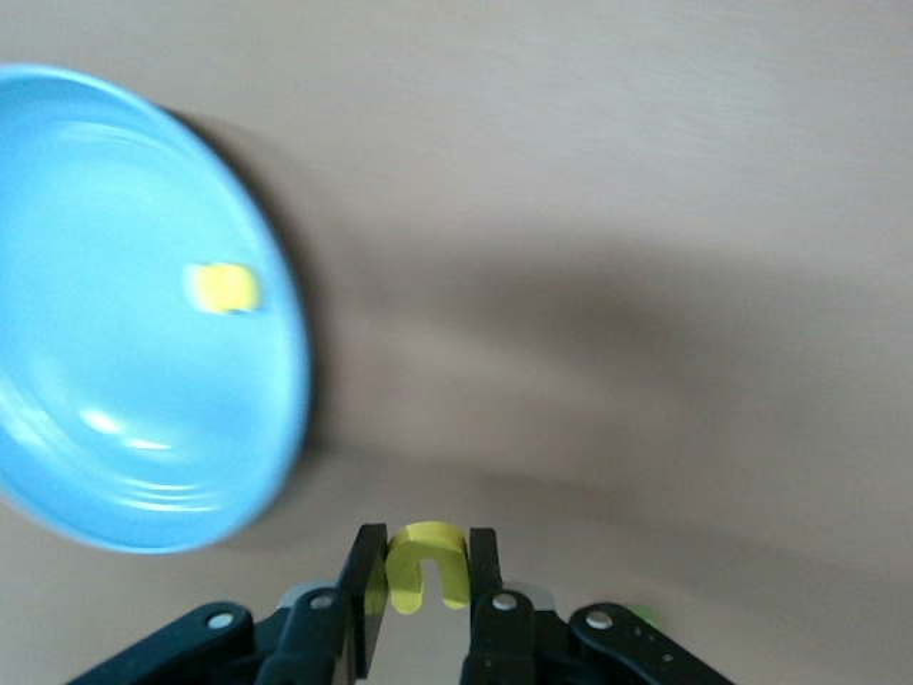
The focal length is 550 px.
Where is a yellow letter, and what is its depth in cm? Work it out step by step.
Location: (223, 286)
Edge pixels: (223, 263), (223, 313)
Size in pixels = 313 - 263 = 50 px
Physical size ≈ 2.0 cm
Depth = focal length · physical size / size in pixels = 550 · 2.0 / 50 = 22.0 cm
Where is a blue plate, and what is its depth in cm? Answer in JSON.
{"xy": [129, 427], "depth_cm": 24.8}
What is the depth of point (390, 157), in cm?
19.3
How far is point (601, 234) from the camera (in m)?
0.184
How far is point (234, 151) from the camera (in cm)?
20.6
